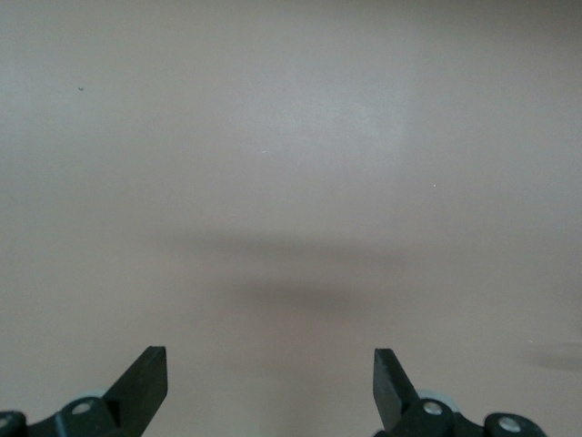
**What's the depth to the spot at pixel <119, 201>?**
58.8 cm

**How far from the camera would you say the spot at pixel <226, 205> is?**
57.7 cm

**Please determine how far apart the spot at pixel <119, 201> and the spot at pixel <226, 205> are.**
18.3 cm

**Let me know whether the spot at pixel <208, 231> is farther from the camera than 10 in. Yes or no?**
Yes

